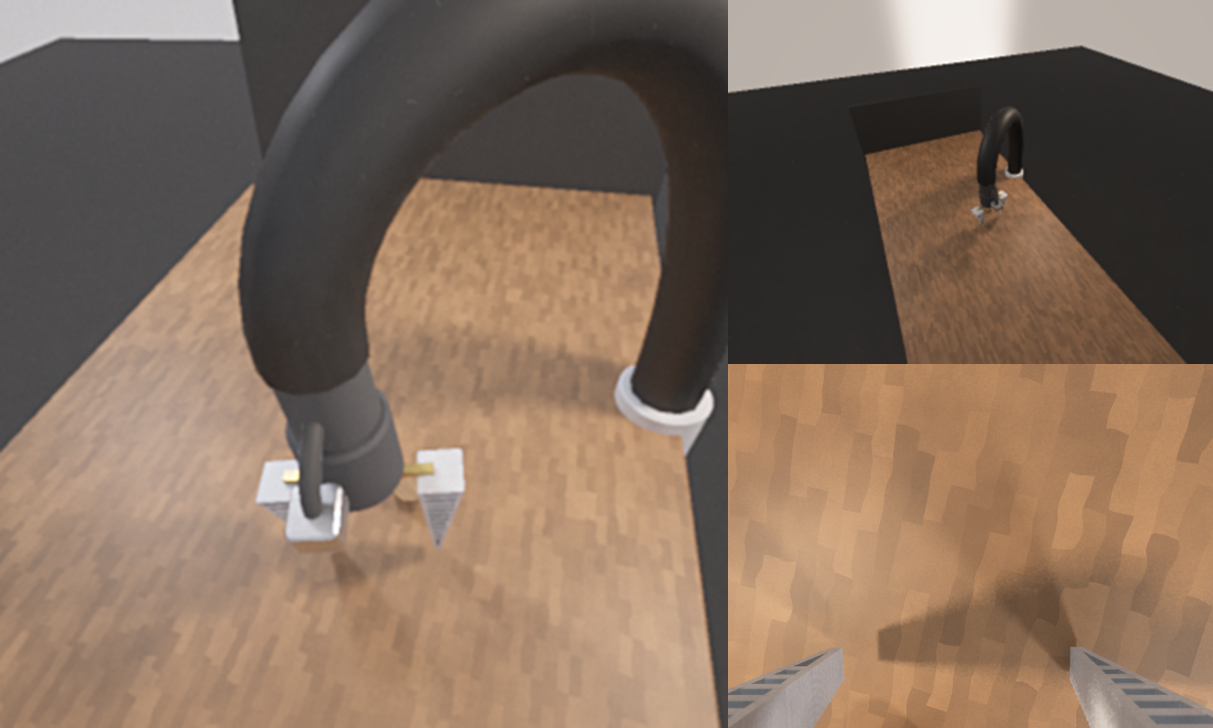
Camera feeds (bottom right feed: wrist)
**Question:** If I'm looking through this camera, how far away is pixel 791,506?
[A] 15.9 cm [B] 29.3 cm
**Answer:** [A]

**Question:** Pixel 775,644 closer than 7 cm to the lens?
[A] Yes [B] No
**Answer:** [B]

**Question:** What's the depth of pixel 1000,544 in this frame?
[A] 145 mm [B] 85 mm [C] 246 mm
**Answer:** [A]

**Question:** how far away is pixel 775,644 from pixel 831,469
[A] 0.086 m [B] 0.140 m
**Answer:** [A]

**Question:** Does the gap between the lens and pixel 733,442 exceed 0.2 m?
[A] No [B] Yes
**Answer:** [A]

